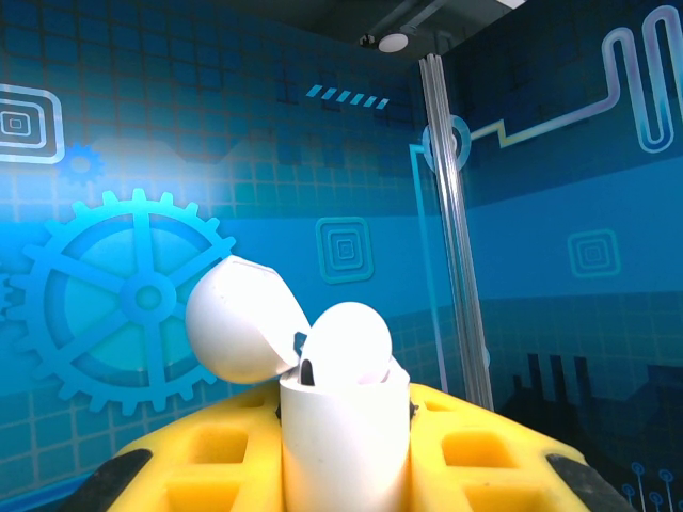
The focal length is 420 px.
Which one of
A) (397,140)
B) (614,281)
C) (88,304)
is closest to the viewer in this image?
(88,304)

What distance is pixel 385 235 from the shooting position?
0.794 m

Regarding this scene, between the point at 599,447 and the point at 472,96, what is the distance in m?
0.687

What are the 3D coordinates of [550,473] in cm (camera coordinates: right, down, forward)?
(3.2, 3.3, 6.2)

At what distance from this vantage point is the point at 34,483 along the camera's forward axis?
450 millimetres

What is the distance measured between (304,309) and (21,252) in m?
0.379

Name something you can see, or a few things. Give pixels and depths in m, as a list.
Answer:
- charging case (344, 427): 0.064 m

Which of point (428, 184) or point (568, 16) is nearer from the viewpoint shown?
point (568, 16)

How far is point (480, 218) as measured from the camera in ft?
2.774

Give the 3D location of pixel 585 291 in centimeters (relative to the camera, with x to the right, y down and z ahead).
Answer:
(41.0, 6.1, 69.3)

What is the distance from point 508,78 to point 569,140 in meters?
0.176

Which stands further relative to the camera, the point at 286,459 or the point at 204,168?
the point at 204,168

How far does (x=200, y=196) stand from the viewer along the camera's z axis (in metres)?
0.599

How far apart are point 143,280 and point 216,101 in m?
0.289

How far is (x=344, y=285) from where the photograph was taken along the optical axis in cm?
72.6

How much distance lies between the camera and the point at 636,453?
0.648m

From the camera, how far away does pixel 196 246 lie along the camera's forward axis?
587 millimetres

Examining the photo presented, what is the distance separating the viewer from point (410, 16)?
304.1cm
